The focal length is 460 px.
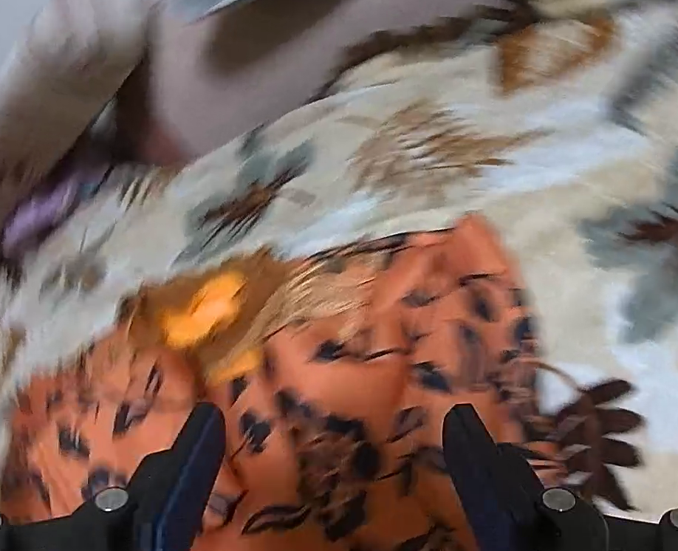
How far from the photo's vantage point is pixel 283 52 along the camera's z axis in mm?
477

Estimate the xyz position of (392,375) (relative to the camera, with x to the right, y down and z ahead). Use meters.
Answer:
(0.027, 0.050, 0.224)

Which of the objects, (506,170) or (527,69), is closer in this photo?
(506,170)

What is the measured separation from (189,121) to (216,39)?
0.112 meters

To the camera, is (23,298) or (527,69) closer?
(527,69)

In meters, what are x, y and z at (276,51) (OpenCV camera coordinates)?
(-0.071, -0.259, 0.478)

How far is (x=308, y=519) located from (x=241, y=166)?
0.378 metres

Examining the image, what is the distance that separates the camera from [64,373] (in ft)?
1.267

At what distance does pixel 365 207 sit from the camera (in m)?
0.340

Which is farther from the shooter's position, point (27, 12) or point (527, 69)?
point (27, 12)

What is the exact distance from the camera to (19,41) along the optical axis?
1.167ft

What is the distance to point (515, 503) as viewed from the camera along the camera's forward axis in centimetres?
7.3

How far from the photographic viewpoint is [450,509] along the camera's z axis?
17.2 centimetres

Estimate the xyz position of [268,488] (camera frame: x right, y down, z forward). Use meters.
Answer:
(-0.037, 0.111, 0.218)

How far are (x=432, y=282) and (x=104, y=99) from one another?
1.464ft

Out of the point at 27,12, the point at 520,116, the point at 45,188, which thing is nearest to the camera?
the point at 520,116

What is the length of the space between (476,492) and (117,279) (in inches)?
18.38

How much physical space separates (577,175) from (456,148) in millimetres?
105

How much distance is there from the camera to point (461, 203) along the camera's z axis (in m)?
0.298

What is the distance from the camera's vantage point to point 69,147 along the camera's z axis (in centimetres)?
51.0

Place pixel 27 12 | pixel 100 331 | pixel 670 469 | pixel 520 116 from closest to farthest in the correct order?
1. pixel 670 469
2. pixel 520 116
3. pixel 100 331
4. pixel 27 12

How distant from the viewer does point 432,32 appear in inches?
16.19

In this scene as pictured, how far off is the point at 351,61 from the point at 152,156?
0.299 meters
